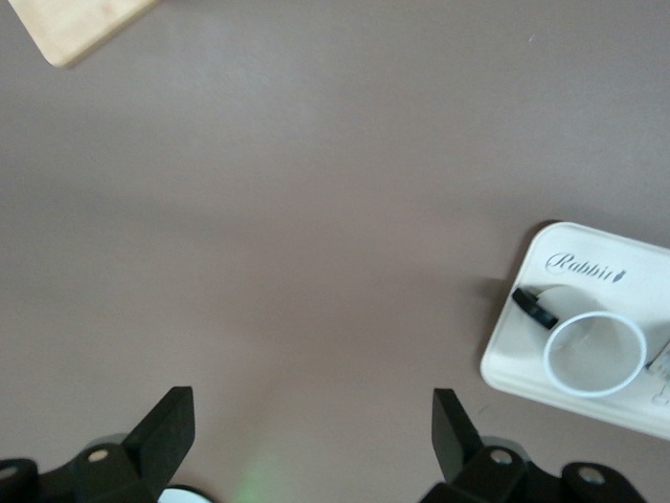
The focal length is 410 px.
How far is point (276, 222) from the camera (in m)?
0.494
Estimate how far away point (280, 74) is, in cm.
44.7
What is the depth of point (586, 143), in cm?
43.0
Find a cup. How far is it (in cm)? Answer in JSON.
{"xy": [594, 353], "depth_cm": 45.8}
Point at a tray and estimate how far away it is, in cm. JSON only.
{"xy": [624, 271], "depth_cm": 46.0}
